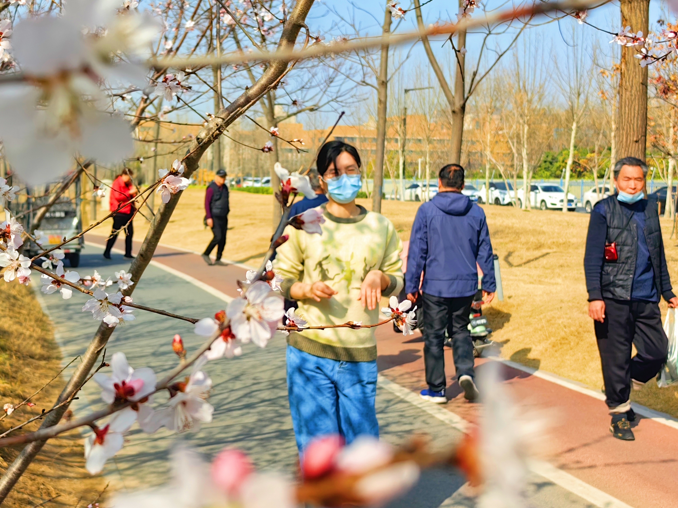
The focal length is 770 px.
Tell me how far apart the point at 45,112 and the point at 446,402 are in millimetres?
5940

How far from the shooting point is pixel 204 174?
68367mm

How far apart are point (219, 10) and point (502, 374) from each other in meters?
5.04

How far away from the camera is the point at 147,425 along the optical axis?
1.18 metres

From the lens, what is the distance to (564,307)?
9.44 meters

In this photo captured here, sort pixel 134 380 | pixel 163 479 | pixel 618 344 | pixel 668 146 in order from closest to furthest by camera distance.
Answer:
1. pixel 134 380
2. pixel 163 479
3. pixel 618 344
4. pixel 668 146

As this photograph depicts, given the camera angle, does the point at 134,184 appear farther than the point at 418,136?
No

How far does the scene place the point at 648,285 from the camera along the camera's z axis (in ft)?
17.9

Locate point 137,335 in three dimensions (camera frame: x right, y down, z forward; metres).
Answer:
(-2.41, 0.98, 9.03)

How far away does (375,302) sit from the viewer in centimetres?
329

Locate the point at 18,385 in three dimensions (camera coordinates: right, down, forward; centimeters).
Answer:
(-300, 123, 701)

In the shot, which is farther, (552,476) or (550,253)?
(550,253)

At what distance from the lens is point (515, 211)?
89.0 feet

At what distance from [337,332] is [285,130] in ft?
80.1

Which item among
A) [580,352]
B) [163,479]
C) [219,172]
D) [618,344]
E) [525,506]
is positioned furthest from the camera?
[219,172]

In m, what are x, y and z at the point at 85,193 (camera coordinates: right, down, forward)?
(-1.65, -0.40, 4.89)

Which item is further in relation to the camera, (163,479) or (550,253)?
(550,253)

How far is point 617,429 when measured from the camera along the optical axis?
5.45 meters

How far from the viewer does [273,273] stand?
228 cm

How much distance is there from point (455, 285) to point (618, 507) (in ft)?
7.59

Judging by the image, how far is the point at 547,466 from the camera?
4.75 metres

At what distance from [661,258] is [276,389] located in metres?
3.23

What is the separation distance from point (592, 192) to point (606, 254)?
99.3 ft
